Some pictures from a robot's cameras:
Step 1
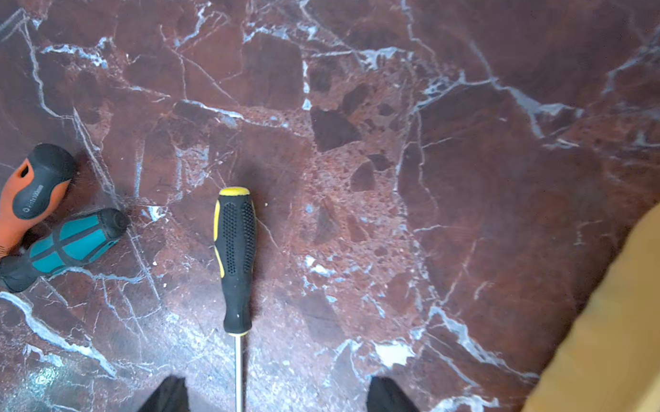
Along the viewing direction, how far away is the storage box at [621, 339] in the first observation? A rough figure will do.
0.16m.

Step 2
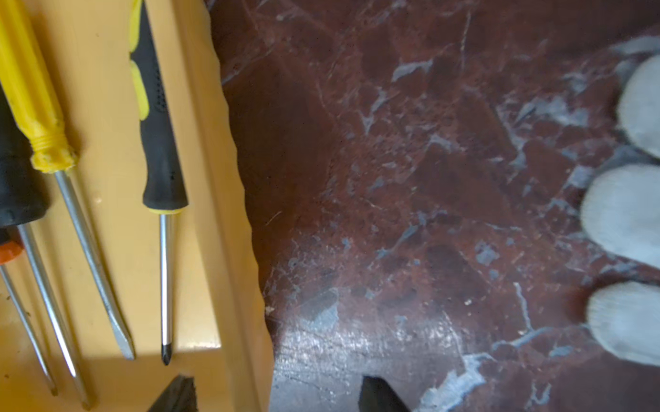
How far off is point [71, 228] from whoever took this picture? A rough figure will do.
0.14m.

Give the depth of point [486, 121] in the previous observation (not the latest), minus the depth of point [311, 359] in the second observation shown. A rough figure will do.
0.04m.

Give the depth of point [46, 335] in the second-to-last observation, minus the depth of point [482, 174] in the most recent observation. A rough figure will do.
0.07m.

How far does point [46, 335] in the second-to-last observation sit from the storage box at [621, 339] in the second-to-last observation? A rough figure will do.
0.34m.

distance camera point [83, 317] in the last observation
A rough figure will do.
0.15m.

